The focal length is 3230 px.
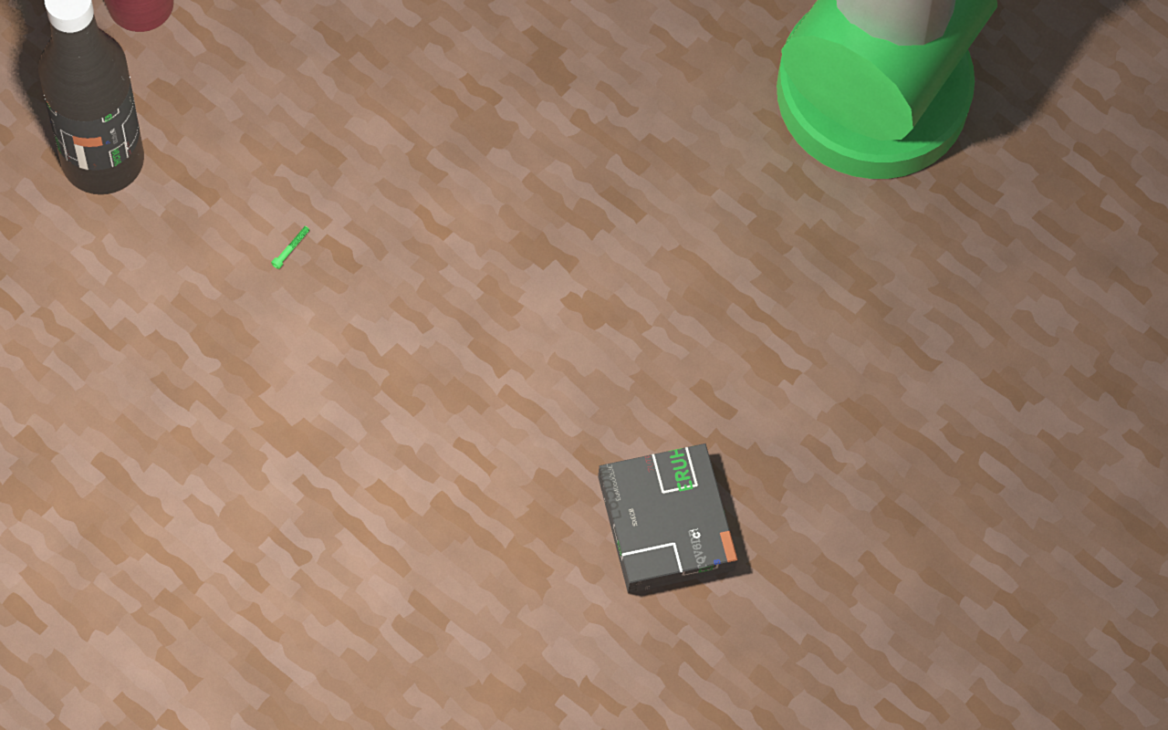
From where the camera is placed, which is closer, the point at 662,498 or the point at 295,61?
the point at 662,498

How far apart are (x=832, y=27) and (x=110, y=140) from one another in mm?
506

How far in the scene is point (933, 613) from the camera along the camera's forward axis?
221.5 cm

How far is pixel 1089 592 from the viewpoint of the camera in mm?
2225

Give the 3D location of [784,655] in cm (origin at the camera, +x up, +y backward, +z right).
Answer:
(-19.8, -219.9, 13.6)

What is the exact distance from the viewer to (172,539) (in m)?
2.214

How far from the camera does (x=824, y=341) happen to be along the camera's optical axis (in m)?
2.290

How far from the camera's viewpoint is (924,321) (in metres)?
2.300

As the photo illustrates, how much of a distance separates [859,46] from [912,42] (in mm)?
38

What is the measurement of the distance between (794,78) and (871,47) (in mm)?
94

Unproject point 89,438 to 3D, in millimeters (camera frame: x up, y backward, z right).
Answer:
(-51, -2240, -343)

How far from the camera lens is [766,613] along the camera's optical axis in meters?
2.210

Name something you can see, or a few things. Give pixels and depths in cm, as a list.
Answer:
- box [667, 517]: 220.9 cm

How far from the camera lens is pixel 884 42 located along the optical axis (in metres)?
2.211

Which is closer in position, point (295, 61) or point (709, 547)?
point (709, 547)

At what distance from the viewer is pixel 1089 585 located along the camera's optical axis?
2227mm

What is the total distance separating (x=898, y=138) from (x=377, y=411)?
0.413 meters
